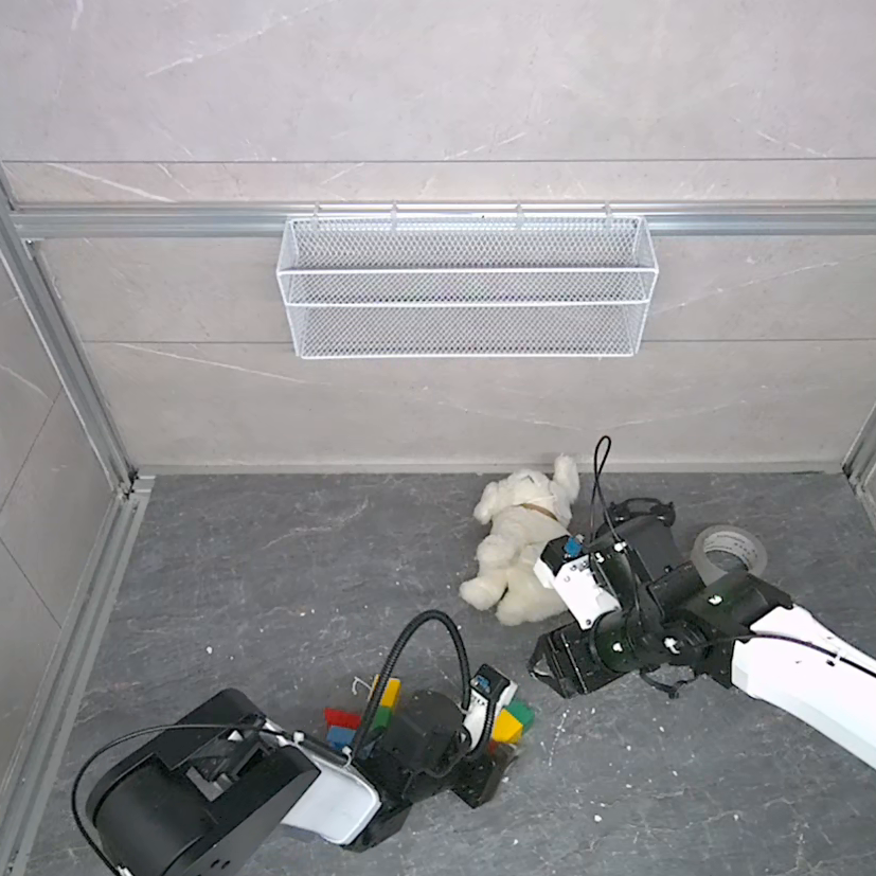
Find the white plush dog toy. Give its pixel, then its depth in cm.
(519, 507), 107.2 cm
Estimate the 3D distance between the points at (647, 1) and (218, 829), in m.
0.843
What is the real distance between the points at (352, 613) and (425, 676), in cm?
14.0
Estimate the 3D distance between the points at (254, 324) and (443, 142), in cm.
35.4
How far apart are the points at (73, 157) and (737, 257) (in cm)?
81.5
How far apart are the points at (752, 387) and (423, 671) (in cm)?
64.5
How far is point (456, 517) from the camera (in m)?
1.173
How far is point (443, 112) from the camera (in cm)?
85.0
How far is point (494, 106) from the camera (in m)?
0.847
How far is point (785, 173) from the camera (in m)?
0.905
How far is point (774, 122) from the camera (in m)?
0.863
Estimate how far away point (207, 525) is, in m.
1.165
